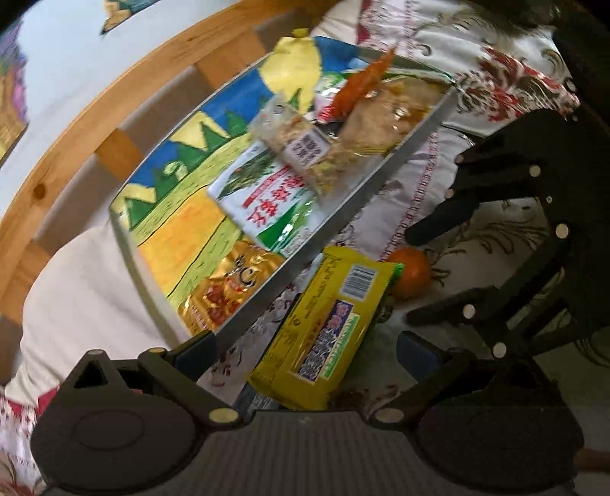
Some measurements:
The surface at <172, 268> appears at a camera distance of 0.26 m.
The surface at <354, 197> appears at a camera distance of 0.20 m.
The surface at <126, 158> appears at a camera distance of 0.29 m.
